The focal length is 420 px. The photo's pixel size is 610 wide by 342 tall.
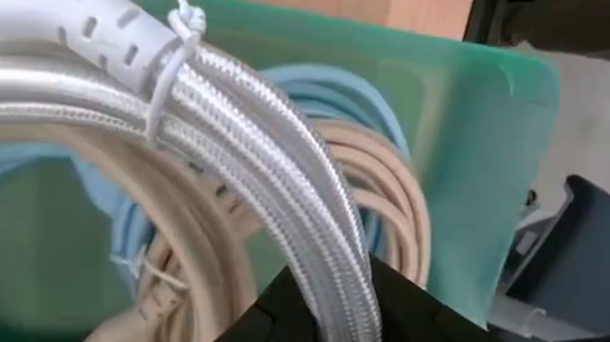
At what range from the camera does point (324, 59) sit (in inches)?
7.36

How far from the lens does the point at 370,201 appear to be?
183 mm

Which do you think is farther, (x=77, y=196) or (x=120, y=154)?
(x=77, y=196)

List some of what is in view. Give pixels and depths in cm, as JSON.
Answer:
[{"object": "green tray", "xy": [465, 149], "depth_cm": 20.0}]

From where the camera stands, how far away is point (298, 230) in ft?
0.237

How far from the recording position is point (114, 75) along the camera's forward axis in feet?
0.230

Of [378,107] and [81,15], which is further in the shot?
[378,107]

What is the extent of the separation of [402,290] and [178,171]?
0.068 m

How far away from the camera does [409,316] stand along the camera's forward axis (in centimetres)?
7.0

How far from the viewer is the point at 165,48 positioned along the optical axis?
2.72 inches

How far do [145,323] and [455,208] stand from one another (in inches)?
5.75

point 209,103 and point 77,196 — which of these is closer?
point 209,103

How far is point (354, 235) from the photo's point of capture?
0.251ft

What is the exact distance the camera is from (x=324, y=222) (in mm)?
73

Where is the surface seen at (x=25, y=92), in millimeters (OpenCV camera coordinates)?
(-49, -14, 72)

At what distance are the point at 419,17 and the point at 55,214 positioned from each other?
179 millimetres

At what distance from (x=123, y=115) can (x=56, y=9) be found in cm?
1.9

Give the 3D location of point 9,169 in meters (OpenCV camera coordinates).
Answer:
(-0.106, -0.001, 0.147)
